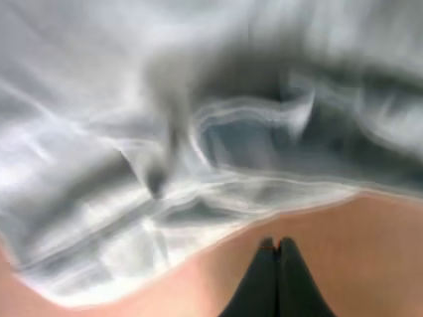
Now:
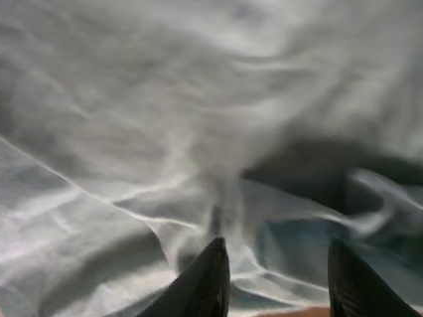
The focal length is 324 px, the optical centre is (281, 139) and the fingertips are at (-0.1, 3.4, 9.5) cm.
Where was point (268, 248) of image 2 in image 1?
[219, 151]
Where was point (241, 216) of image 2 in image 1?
[193, 127]
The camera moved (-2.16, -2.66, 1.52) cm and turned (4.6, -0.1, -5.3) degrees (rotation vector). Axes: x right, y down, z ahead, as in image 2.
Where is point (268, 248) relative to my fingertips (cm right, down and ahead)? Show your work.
Match in image 1: (219, 151)
Lens distortion: small
With the camera's turn undone = (219, 151) rotated by (-4.6, 0.1, 5.3) degrees = (217, 171)
Shift in y = 171 - 248 = -77 px
Pixels from centre = 171 - 139 = 32 px
Depth = (focal length · move down - pixels from centre · move ahead) / shift = (324 · (-2.66) - 32 · 1.52) / (-77) = (-861.84 - 48.64) / (-77) = -910.48 / (-77) = 11.8 cm
Right of the camera = (x - centre x) · depth / focal length = (268 - 281) · 11.8 / 324 = -0.5 cm
Down from the camera = (y - centre y) · depth / focal length = (248 - 139) · 11.8 / 324 = 4.0 cm
From the fingertips = (right, down, depth) - fingertips = (-0.5, 4.0, 11.8) - (-0.1, 3.4, 9.5) = (-0.4, 0.6, 2.3) cm
Between the fingers? no
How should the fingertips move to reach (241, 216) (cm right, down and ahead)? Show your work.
Match in image 1: (193, 127)
Lens distortion: small
With the camera's turn undone = (193, 127) rotated by (-4.6, 0.1, 5.3) degrees = (194, 145)
Shift in y = 145 - 216 = -71 px
Pixels from centre = 145 - 139 = 6 px
Depth = (focal length · move down - pixels from centre · move ahead) / shift = (324 · (-2.66) - 6 · 1.52) / (-71) = (-861.84 - 9.12) / (-71) = -870.96 / (-71) = 12.3 cm
Right of the camera = (x - centre x) · depth / focal length = (241 - 281) · 12.3 / 324 = -1.5 cm
Down from the camera = (y - centre y) · depth / focal length = (216 - 139) · 12.3 / 324 = 2.9 cm
From the fingertips = (right, down, depth) - fingertips = (-1.5, 2.9, 12.3) - (-0.1, 3.4, 9.5) = (-1.4, -0.5, 2.8) cm
Between the fingers? no
